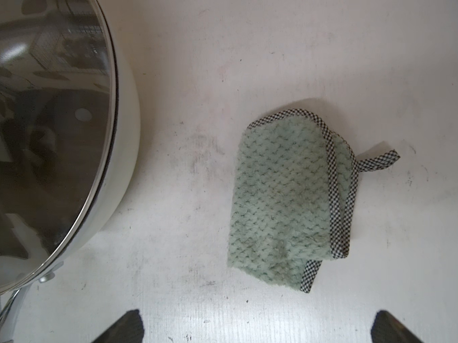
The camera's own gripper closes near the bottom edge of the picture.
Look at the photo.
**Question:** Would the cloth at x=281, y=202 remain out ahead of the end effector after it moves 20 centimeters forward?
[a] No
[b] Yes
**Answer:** a

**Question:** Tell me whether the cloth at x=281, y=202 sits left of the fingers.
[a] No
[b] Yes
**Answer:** a

